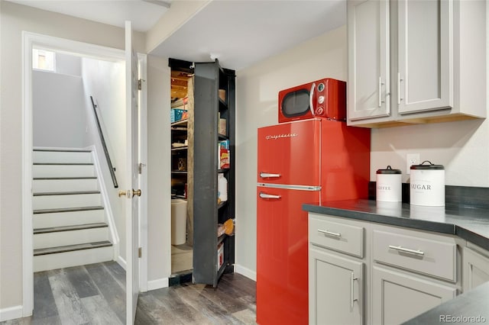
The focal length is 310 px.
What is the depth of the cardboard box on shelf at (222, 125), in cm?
335.0
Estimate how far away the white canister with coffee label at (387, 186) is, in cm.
195.1
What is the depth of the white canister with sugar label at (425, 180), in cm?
175.1
